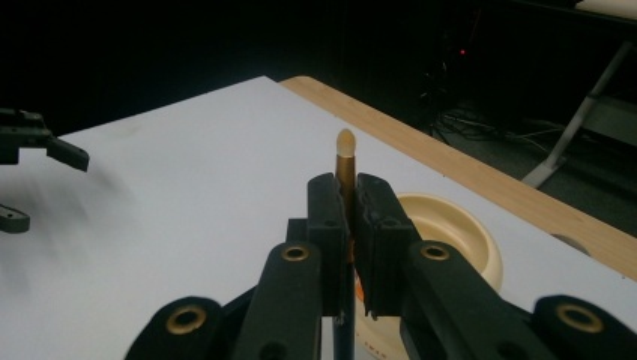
The estimated depth of the point at <460, 80> from the camera is one hundred ninety-eight centimetres.
The distance from the camera to the point at <101, 80> is eighty-three centimetres.
The image puts the point at <271, 204> at a depth of thirty-seven centimetres.
The nearer to the camera, of the point at <89, 227> and the point at <565, 141>, is the point at <89, 227>.
Taking depth into account, the point at <101, 80> and the point at <460, 80> are one hundred eighty-seven centimetres apart.
The estimated distance from the point at <89, 227> to the point at <271, 204> is nineteen centimetres.
